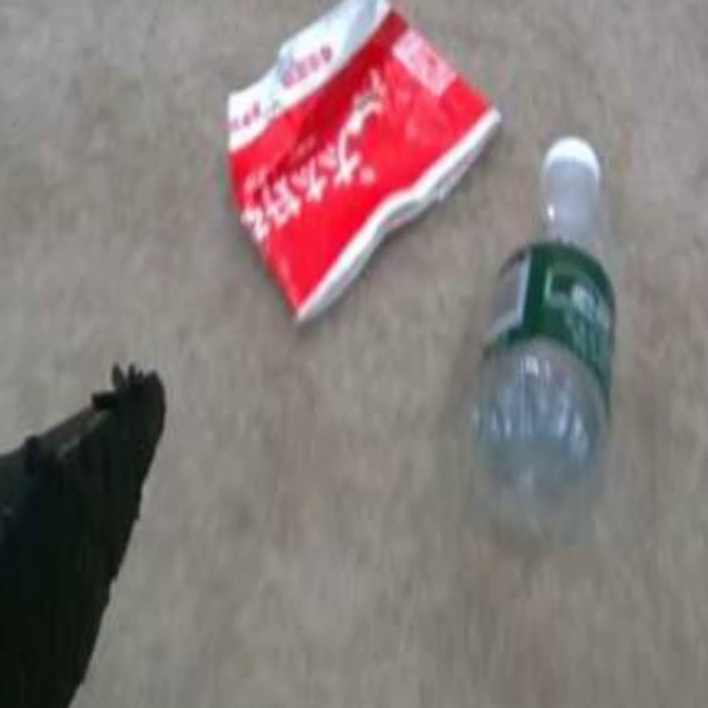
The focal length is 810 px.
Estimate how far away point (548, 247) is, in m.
0.35
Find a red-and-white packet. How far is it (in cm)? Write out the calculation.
Location: (356, 133)
Opposite edges: (247, 229), (436, 51)
Span in the image = √((436 − 247)² + (229 − 51)²) = 260 px
Actual span ≈ 14.9 cm
Distance from the camera = focal length × actual span ÷ span in the image = 810 × 14.9 ÷ 260 = 46.4 cm
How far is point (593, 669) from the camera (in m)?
0.33
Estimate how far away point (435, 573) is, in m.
0.34
